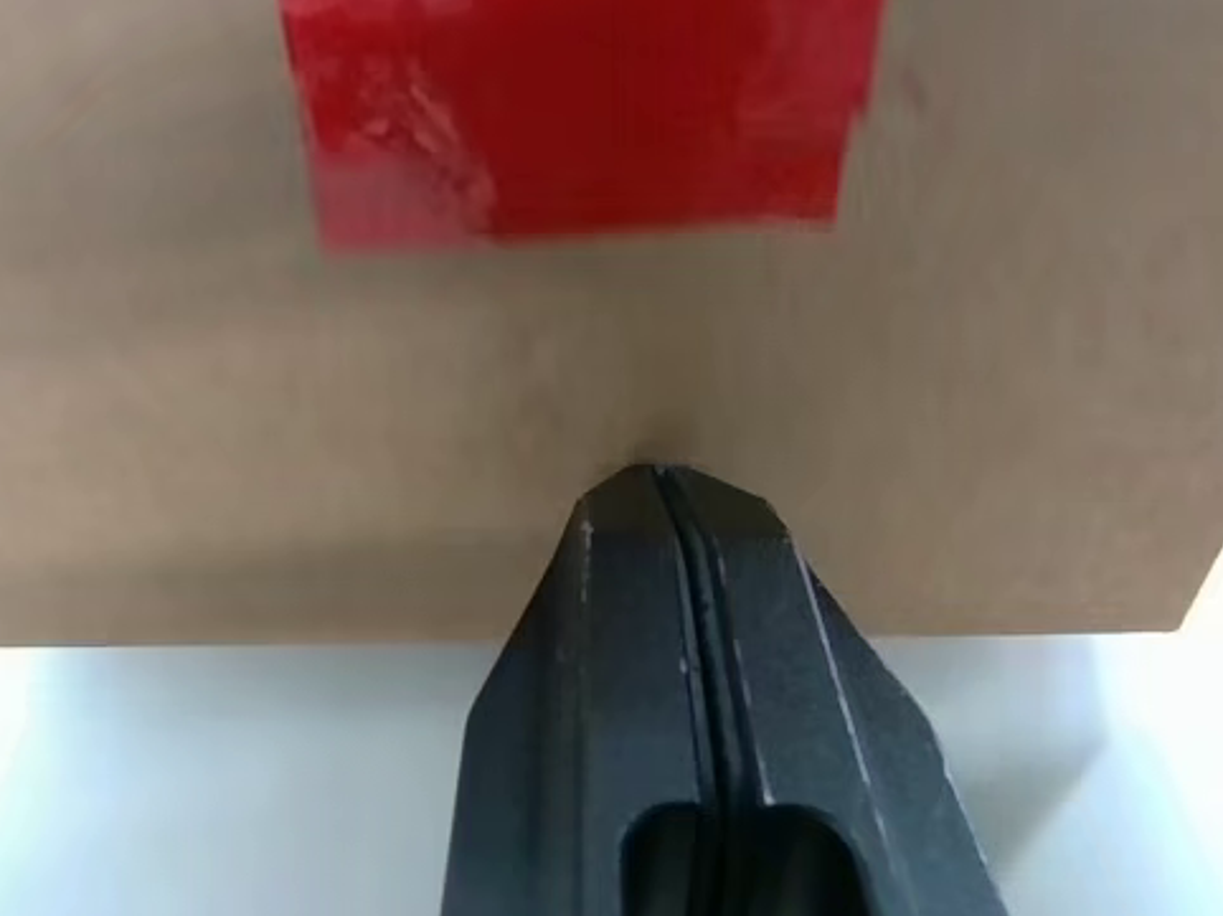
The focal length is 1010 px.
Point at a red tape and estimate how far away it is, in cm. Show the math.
Pixel: (582, 41)
Opposite edges: (285, 38), (876, 38)
Size in the image = 876 - 285 = 591 px
Physical size ≈ 4.1 cm
Depth = focal length · physical size / size in the image = 1010 · 4.1 / 591 = 7.0 cm
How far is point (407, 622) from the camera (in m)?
0.103
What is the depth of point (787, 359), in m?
0.087
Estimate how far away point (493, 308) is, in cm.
8.2
